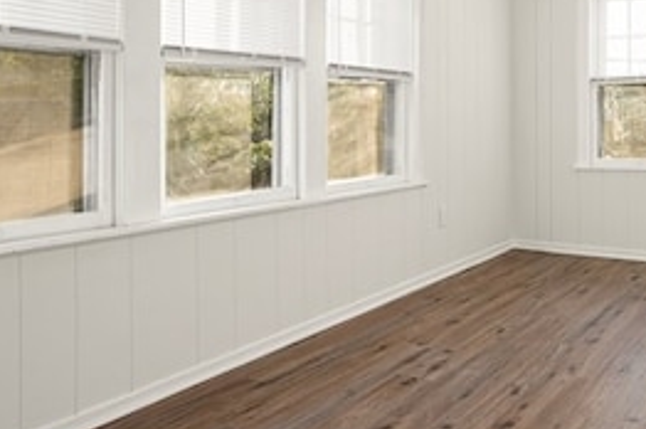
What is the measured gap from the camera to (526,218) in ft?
17.6

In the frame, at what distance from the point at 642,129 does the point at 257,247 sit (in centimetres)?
325

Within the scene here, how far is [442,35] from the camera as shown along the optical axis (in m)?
4.45

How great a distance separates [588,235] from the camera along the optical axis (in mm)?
4983

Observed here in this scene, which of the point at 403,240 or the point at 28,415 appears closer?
the point at 28,415

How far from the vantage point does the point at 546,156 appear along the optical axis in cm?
513

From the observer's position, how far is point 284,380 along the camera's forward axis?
10.2 ft

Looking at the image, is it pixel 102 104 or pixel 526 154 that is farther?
pixel 526 154

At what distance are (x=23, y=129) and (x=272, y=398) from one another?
1.46m

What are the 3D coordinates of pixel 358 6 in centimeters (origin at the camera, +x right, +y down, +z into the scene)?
(24, -132, 383)

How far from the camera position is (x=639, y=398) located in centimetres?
251

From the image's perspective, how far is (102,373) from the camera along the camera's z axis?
9.39ft

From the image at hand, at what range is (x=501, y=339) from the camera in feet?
10.9

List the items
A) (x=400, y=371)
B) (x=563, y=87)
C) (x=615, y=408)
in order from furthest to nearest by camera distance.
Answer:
1. (x=563, y=87)
2. (x=400, y=371)
3. (x=615, y=408)

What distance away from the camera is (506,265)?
4869 mm

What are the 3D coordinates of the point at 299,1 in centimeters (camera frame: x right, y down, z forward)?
(-11, -119, 343)

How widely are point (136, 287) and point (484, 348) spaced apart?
164 centimetres

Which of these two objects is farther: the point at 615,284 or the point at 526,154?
the point at 526,154

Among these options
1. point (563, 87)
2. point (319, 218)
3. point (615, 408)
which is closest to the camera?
point (615, 408)

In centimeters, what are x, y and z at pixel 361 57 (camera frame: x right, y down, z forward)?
(27, -101, 391)

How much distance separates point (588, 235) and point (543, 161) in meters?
0.75

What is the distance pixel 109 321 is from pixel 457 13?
318cm

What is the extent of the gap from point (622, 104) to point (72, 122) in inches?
156
